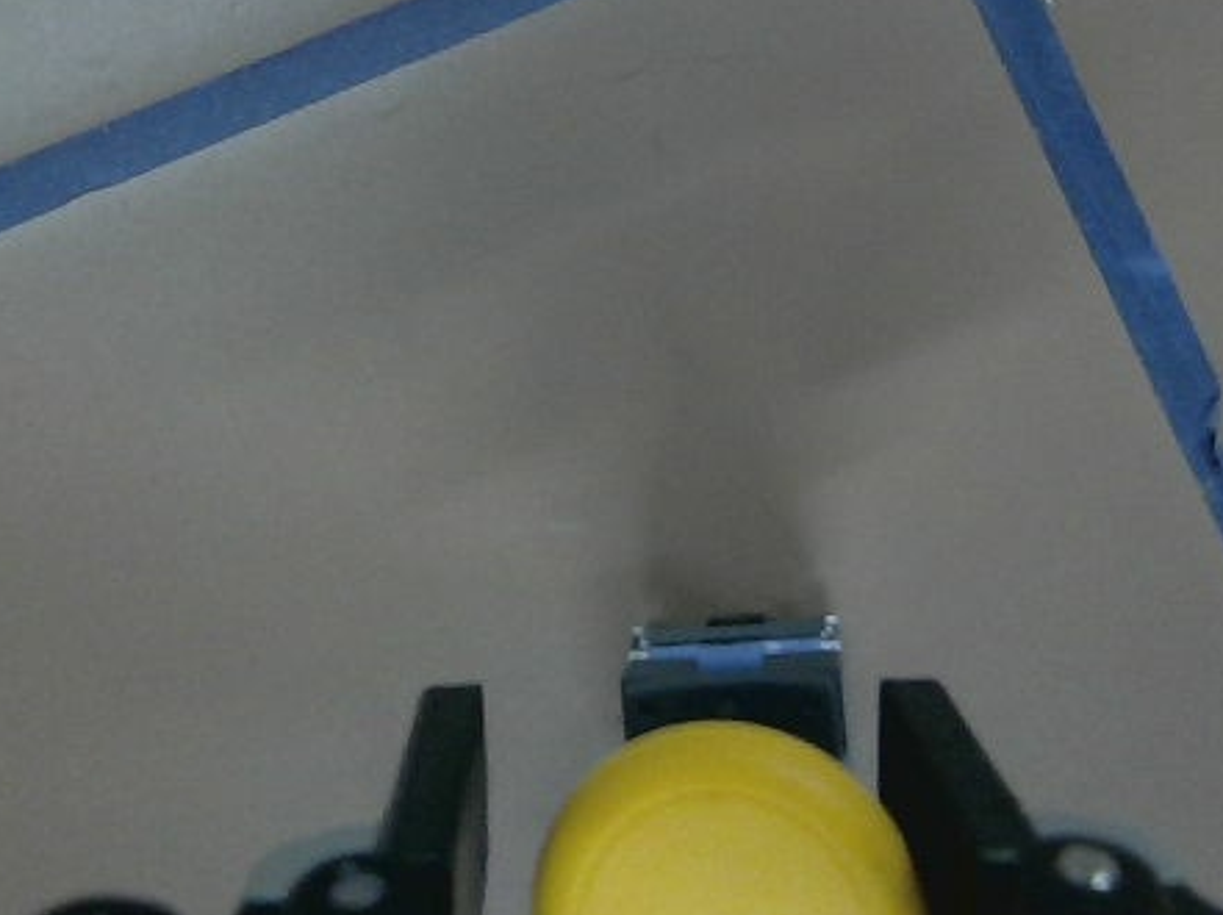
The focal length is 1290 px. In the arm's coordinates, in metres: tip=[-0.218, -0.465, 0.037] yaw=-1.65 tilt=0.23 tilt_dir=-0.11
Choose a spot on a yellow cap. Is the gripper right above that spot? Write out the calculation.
Yellow cap: pixel (730, 855)
Going straight down, the gripper lands at: (678, 761)
Offset right in the image: about 0.003 m
Offset up in the image: about -0.001 m
Image right, in the arm's axes = (cos(yaw), sin(yaw)) = (cos(-1.65), sin(-1.65)) = (-0.079, -0.997)
Image up, in the arm's axes = (-sin(yaw), cos(yaw)) = (0.997, -0.079)
Move = offset right * image right + offset up * image up = 0.003 * (-0.079, -0.997) + (-0.001) * (0.997, -0.079) = (-0.001, -0.003) m
New position = tip + move = (-0.218, -0.465) + (-0.001, -0.003) = (-0.219, -0.468) m
Length of the move = sqrt((-0.001)^2 + (-0.003)^2) = 0.003 m
Lined up (within 0.02 m)? 0.003 < 0.02, so yes
